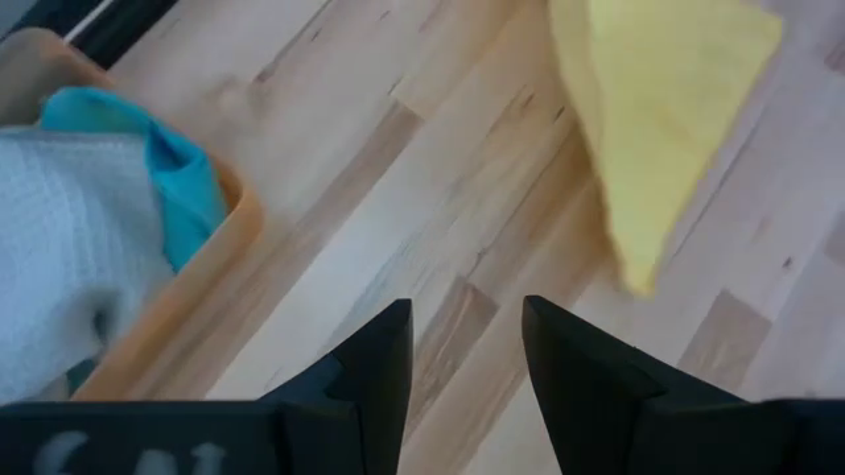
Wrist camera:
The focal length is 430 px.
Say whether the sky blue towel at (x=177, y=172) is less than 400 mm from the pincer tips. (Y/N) Y
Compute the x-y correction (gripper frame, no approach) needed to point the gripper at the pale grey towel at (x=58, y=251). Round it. left 8 in, then down 1 in
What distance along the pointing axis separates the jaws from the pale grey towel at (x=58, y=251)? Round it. about 5 in
